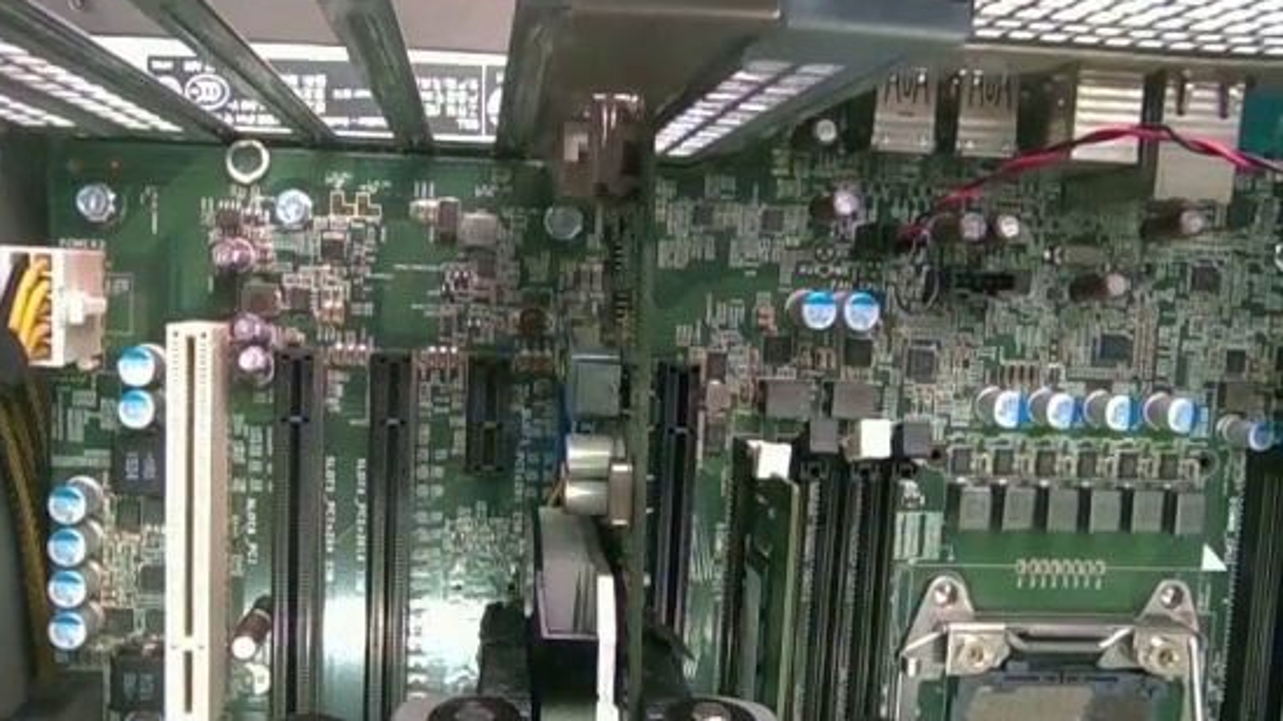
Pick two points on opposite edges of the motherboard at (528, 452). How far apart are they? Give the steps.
Real span ≈ 27.5 cm
Edges: (57, 411), (1239, 514)
Span in the image = √((1239 − 57)² + (514 − 411)²) = 1186 px
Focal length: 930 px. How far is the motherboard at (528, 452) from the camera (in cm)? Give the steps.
Depth = focal length × real span / span in the image = 930 × 27.5 / 1186 = 21.6 cm
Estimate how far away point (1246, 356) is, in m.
0.215
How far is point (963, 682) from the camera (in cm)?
21.5
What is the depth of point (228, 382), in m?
0.198
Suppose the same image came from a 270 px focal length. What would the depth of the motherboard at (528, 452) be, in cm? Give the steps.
Depth = focal length × real span / span in the image = 270 × 27.5 / 1186 = 6.3 cm
